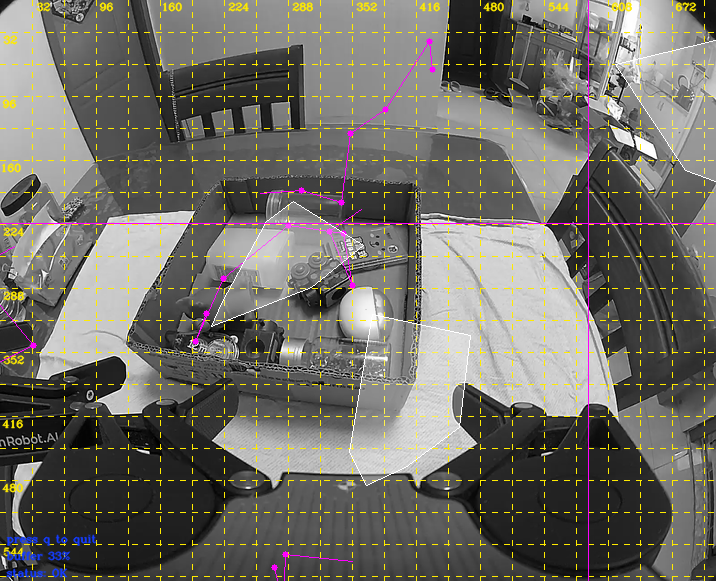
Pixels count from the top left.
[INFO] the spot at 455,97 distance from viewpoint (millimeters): 2496
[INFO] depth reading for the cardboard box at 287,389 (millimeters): 270
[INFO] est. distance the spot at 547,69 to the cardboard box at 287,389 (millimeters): 3890
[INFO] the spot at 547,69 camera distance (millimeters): 2322
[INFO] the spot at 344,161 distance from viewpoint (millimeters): 521
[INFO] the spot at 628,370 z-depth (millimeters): 342
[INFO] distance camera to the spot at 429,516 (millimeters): 46
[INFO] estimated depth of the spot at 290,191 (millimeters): 392
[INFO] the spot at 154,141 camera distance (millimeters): 1719
